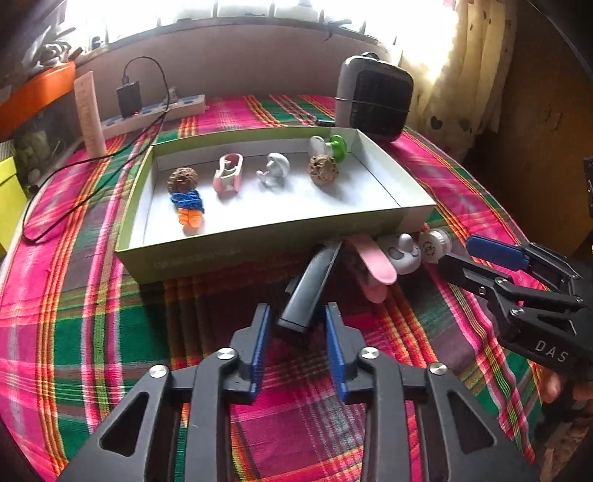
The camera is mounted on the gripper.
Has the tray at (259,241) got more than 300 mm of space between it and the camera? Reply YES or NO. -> NO
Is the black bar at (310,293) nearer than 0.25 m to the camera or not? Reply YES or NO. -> YES
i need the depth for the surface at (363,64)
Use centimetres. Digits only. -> 22.0
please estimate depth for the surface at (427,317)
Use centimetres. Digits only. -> 14.0
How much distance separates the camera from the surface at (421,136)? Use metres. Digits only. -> 0.408
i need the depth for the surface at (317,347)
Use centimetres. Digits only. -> 12.2
